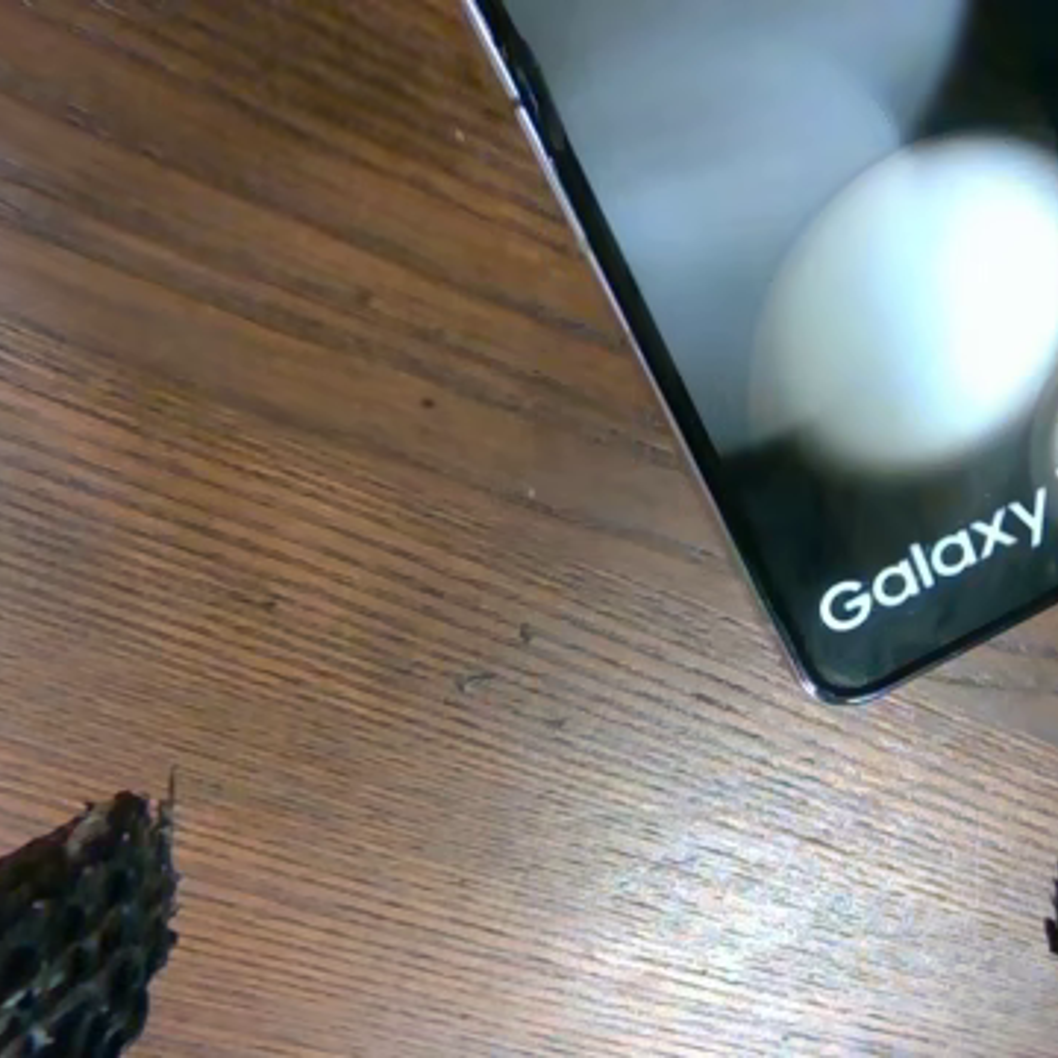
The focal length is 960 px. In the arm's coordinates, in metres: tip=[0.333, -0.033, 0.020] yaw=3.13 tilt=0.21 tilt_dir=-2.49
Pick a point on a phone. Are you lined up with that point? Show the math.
Phone: at (909, 201)
Going straight down, the gripper lands at: (582, 704)
Error right in the image ≈ 0.034 m
Error up in the image ≈ 0.063 m
Image right, in the arm's axes = (cos(yaw), sin(yaw)) = (cos(3.13), sin(3.13)) = (-1.000, 0.012)
Image up, in the arm's axes = (-sin(yaw), cos(yaw)) = (-0.012, -1.000)
Move = error right · image right + error up · image up = 0.034 · (-1.000, 0.012) + 0.063 · (-0.012, -1.000) = (-0.035, -0.063) m
New position = tip + move = (0.333, -0.033) + (-0.035, -0.063) = (0.298, -0.096) m
Length of the move = √((-0.035)² + (-0.063)²) = 0.072 m
Lined up (within 0.02 m)? 0.072 ≥ 0.02, so no
